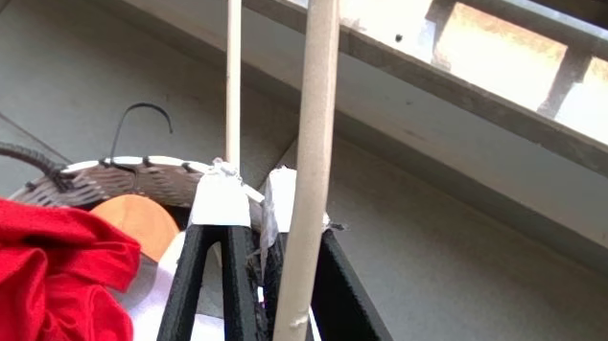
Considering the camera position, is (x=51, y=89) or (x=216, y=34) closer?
(x=216, y=34)

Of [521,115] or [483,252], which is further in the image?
[483,252]

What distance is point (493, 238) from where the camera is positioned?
2.660 ft

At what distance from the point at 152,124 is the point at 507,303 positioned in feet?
1.785

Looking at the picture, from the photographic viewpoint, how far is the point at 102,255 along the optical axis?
44.2cm

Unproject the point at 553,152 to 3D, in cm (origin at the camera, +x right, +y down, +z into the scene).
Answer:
(21.8, -1.4, 59.9)

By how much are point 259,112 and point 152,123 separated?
16.3cm

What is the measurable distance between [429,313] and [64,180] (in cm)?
47.6

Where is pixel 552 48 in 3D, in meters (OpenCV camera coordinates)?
(0.210, -0.104, 0.585)

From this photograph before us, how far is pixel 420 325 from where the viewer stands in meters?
0.789

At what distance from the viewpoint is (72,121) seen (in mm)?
951

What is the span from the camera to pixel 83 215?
17.01 inches

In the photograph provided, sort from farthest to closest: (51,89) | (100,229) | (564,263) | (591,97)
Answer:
(51,89) → (564,263) → (591,97) → (100,229)

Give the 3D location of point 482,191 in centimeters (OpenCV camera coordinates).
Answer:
(20.6, 2.6, 77.7)

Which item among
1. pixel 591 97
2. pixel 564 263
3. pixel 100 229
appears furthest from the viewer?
pixel 564 263

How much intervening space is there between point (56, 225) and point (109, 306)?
0.243 feet

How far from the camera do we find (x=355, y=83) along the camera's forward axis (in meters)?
0.719

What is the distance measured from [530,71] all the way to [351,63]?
0.177 meters

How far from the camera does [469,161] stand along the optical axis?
2.402 ft

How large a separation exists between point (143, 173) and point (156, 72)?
47.1cm

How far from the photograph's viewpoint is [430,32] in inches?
23.97

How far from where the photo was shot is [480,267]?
31.57 inches

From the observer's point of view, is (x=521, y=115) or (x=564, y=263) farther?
(x=564, y=263)
